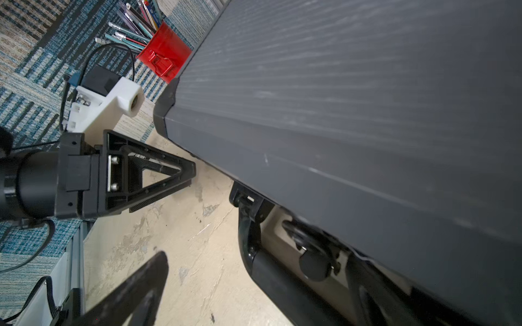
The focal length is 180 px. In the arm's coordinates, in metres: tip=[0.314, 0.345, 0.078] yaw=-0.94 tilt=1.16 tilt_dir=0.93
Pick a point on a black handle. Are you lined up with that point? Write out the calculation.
Black handle: at (271, 273)
Where the gripper would land if it went straight down: (297, 274)
Gap right in the picture: about -0.019 m
Gap up in the picture: about 0.001 m
Picture right, in the arm's axes = (cos(yaw), sin(yaw)) = (cos(-0.94), sin(-0.94)) = (0.590, -0.808)
Picture up, in the arm's axes = (-sin(yaw), cos(yaw)) = (0.808, 0.590)
Move = gap right * picture right + gap up * picture up = -0.019 * (0.590, -0.808) + 0.001 * (0.808, 0.590) = (-0.010, 0.016) m
Goal = tip + move = (0.314, 0.345) + (-0.010, 0.016) = (0.304, 0.361) m
Length of the move = sqrt((-0.010)^2 + 0.016^2) = 0.019 m
Lined up (within 0.02 m)? 0.019 < 0.02, so yes
